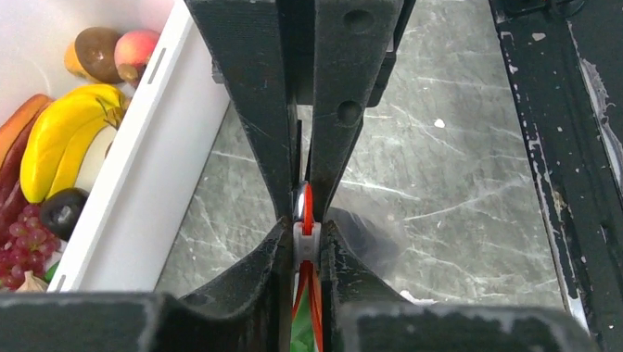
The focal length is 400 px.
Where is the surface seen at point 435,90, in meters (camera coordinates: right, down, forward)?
(0.129, -0.089, 0.413)

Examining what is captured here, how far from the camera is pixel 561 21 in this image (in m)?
0.384

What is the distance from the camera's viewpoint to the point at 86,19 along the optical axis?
547mm

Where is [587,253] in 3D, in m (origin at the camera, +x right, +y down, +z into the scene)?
(0.231, 0.065, 0.323)

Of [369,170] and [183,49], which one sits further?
[369,170]

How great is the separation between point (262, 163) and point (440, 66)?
336 mm

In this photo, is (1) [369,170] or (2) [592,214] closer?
(2) [592,214]

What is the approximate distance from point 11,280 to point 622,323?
636 millimetres

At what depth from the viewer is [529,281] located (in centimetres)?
33.3

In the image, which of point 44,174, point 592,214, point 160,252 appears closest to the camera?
point 592,214

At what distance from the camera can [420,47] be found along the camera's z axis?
1.419ft

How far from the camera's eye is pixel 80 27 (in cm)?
55.5

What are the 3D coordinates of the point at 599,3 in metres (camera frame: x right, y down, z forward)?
(0.278, -0.167, 0.374)

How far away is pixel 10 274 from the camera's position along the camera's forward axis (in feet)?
1.610

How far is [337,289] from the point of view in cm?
8.3

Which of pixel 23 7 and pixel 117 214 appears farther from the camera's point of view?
pixel 23 7

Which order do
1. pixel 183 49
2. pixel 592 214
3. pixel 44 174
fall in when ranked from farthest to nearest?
1. pixel 44 174
2. pixel 183 49
3. pixel 592 214

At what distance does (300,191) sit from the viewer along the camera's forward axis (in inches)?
5.81

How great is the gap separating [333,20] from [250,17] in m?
0.020

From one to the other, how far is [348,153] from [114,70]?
497 millimetres

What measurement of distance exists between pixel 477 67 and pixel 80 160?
0.513 metres

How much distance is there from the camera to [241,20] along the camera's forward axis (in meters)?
0.101

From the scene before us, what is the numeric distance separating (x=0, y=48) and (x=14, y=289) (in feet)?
0.971
